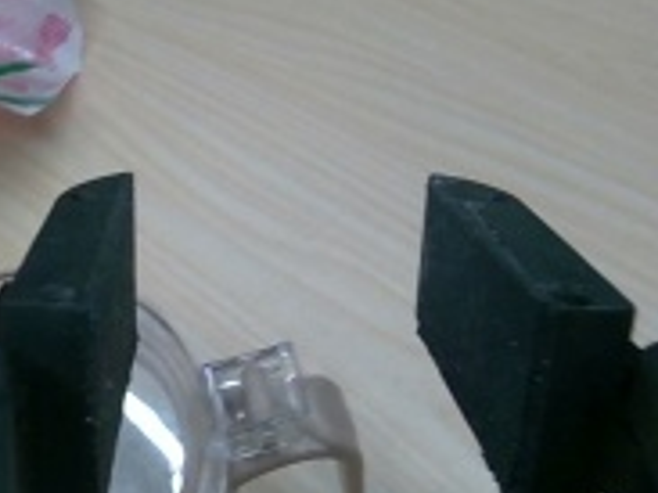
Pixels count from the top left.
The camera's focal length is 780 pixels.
Looking through the camera, the point at 19,376 is about 2.7 inches away.
The point at 508,124 lies at roughly 13.3 inches from the camera.
The point at 267,91 sits 13.8 inches from the camera.
